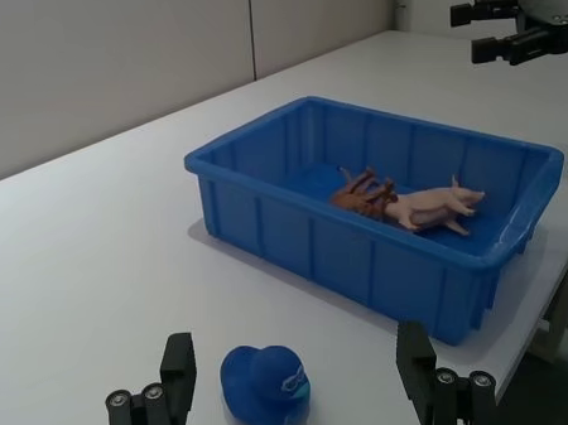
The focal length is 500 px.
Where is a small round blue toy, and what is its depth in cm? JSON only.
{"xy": [264, 387], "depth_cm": 24.5}
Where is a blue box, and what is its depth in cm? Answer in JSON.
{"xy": [242, 175], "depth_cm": 35.7}
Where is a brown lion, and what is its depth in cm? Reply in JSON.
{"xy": [357, 196], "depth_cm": 39.0}
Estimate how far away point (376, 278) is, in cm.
31.7
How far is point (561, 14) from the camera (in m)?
0.385
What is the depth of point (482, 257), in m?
0.267
